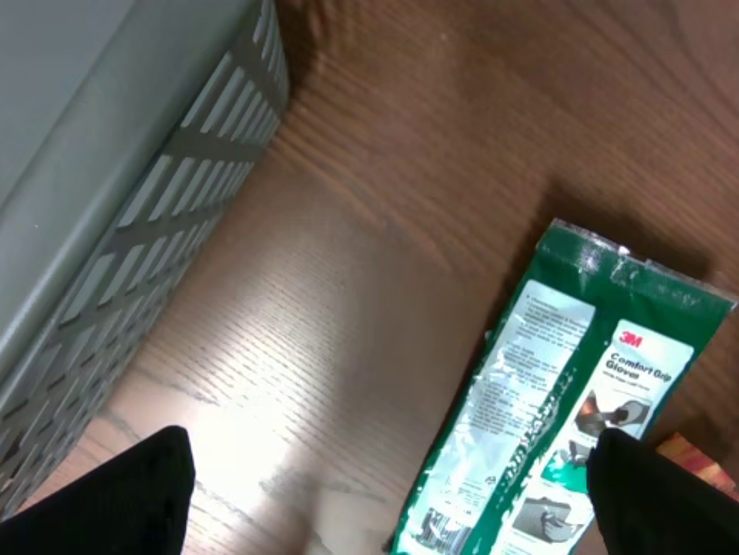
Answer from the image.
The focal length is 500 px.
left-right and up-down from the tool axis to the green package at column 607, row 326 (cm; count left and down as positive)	(-15.1, 10.8)
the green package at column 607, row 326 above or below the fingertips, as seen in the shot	above
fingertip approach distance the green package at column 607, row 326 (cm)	22.3
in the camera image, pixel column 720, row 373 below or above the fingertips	above
